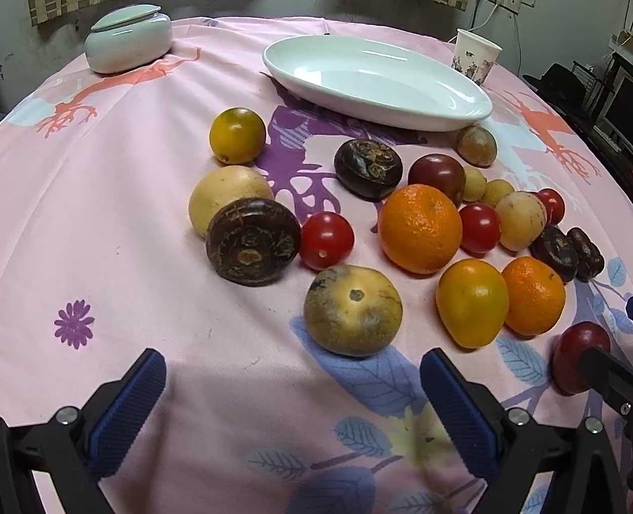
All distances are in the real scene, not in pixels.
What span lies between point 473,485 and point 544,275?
11.0 centimetres

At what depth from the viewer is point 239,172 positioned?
0.508 ft

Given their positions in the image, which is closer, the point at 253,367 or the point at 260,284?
the point at 253,367

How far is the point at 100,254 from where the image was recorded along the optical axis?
14.5 cm

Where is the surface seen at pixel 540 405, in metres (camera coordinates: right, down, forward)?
(0.124, 0.079, 0.123)

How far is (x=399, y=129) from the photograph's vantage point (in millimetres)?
257

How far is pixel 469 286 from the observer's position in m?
0.129

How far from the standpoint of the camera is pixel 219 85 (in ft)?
0.914

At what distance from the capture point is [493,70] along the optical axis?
18.38 inches

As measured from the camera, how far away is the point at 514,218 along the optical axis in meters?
0.166

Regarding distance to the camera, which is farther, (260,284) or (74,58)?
(74,58)

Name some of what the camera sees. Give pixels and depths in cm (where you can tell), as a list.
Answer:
- paper cup [474,54]: 33.0 cm
- yellow-brown round fruit [353,310]: 11.8 cm
- lidded white jar [128,37]: 28.1 cm
- white oval plate [374,78]: 32.7 cm
- plum [578,353]

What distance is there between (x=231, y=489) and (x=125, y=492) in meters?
0.045

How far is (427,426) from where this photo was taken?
11.5cm

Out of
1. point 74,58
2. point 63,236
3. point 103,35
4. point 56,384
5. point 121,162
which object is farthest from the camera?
point 74,58

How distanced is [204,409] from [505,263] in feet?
0.632

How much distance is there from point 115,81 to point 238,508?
0.443 metres

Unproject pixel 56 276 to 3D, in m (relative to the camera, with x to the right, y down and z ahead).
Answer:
(-0.146, 0.010, 0.131)
